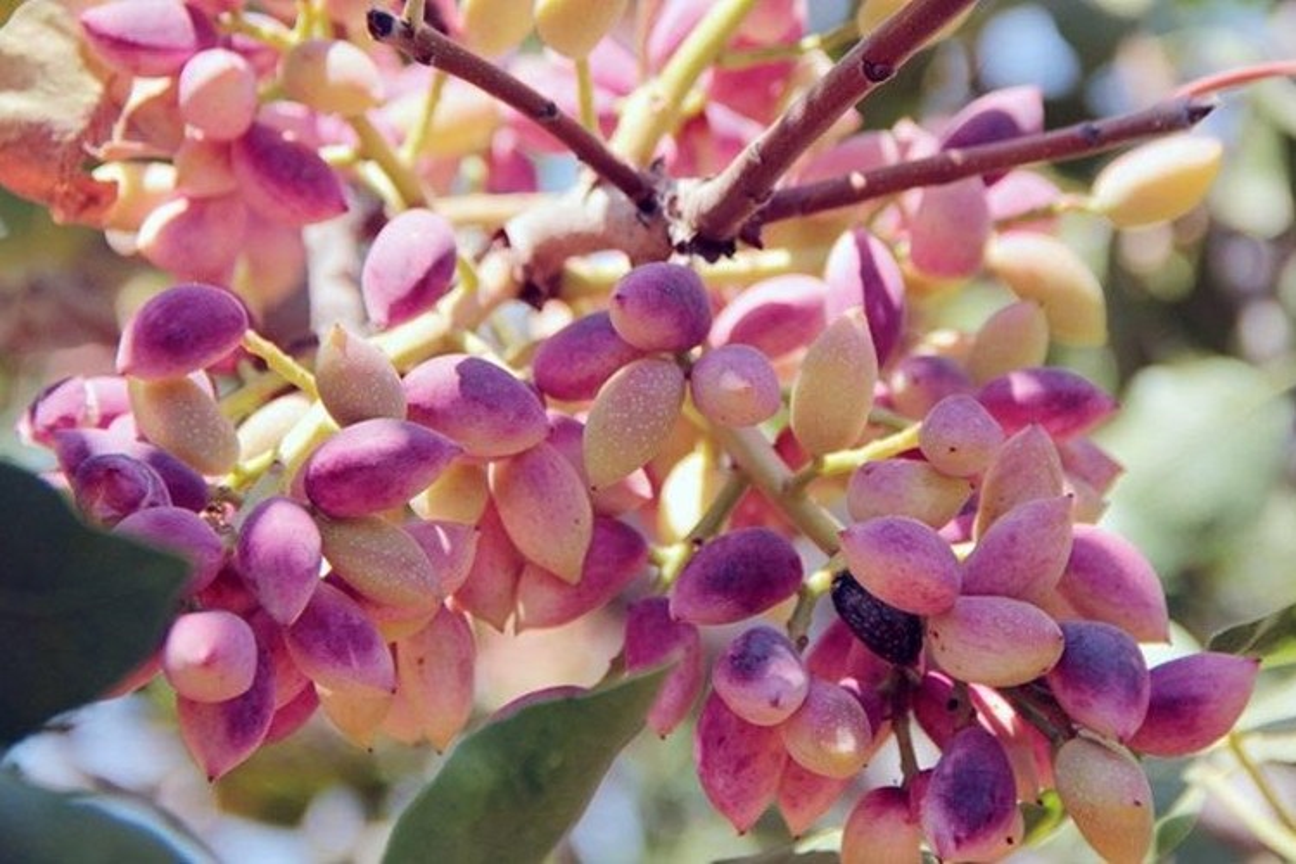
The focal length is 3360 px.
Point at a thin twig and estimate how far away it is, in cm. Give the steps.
Position in the image: (982, 159)
Edge pixels: (743, 228), (1213, 108)
Size in the image = sqrt((1213 - 743)^2 + (228 - 108)^2) = 485 px
Actual size ≈ 7.1 cm
Depth = focal length * actual size / size in the image = 3360 * 7.1 / 485 = 49.2 cm
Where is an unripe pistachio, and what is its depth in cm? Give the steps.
Position in the image: (375, 467)
Edge pixels: (303, 488), (457, 444)
Size in the image = sqrt((457 - 303)^2 + (488 - 444)^2) = 160 px
Actual size ≈ 2.1 cm
Depth = focal length * actual size / size in the image = 3360 * 2.1 / 160 = 44.1 cm
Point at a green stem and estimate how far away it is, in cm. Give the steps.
Position in the image: (870, 451)
Edge pixels: (819, 472), (916, 434)
Size in the image = sqrt((916 - 819)^2 + (472 - 434)^2) = 104 px
Actual size ≈ 1.5 cm
Depth = focal length * actual size / size in the image = 3360 * 1.5 / 104 = 48.5 cm
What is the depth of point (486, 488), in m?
0.48
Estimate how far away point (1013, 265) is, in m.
0.55
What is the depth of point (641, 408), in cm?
46.8
